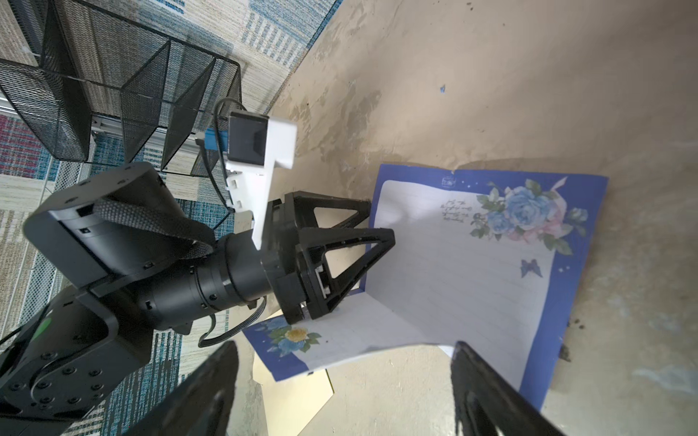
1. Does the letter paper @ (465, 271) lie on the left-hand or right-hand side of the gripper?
Right.
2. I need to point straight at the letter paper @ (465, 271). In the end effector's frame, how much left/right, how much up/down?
Right: 88 mm, down: 28 mm.
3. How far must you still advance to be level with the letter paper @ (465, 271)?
84 mm.
